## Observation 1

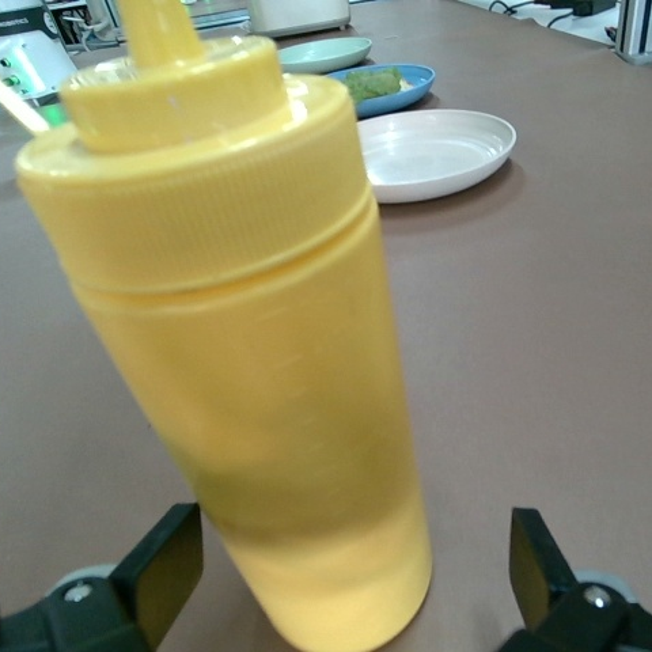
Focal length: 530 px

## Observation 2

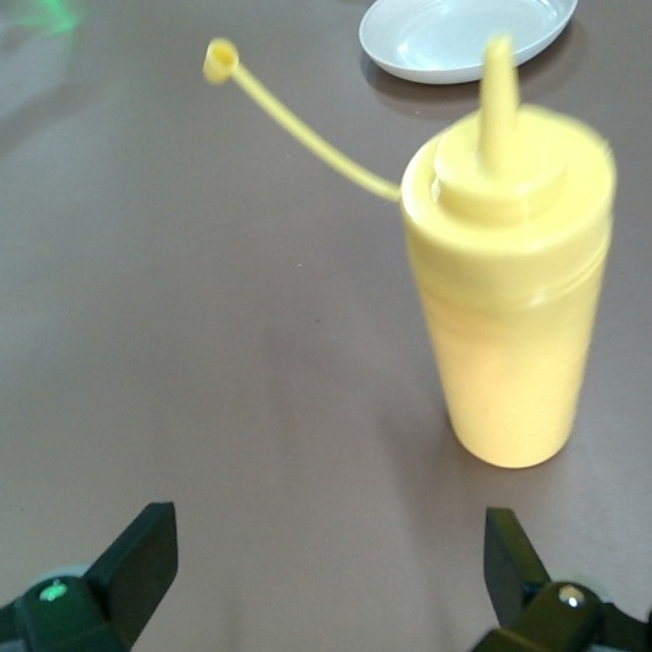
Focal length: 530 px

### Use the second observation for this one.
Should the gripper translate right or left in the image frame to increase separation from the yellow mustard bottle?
Left.

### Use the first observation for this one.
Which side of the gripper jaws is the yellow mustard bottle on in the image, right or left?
Left.

